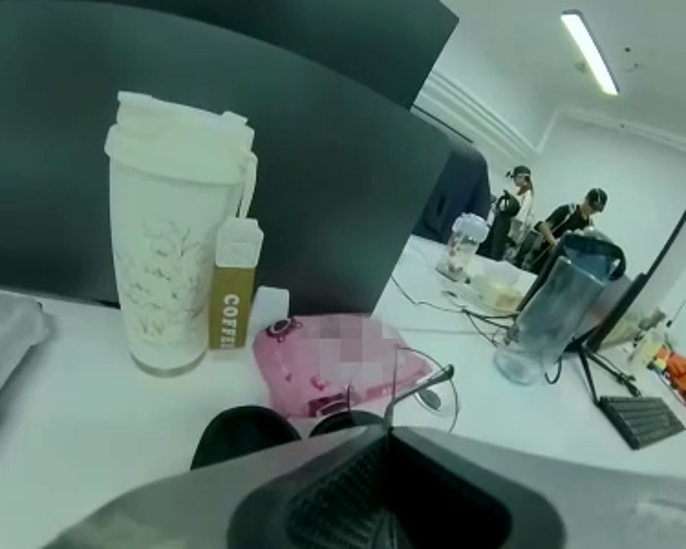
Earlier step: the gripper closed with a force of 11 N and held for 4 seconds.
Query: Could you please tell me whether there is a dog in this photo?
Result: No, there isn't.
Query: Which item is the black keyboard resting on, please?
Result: The black keyboard is resting on the white desk.
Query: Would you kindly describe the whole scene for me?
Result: A white desk holds a lidded white tumbler, a pink plastic packet and some glasses in front of a dark panel. Further back are a clear jug, a keyboard and other items, with two people wearing dark caps in a white-walled room. Part of the gripper shows along the bottom edge.
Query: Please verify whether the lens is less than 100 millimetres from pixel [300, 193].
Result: nope
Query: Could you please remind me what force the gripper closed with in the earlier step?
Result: The gripper closed with a force of 11 N.
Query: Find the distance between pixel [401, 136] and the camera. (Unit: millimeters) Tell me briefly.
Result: From the lens, pixel [401, 136] is about 225 millimetres away.
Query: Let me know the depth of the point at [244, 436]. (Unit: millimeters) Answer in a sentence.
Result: The estimated depth of the point at [244, 436] from the camera is 165 millimetres.
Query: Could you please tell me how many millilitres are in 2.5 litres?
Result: 2,500 millilitres.
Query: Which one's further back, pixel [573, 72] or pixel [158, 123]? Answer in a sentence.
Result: Of pixel [573, 72] and pixel [158, 123], the more remote from the camera is pixel [573, 72].
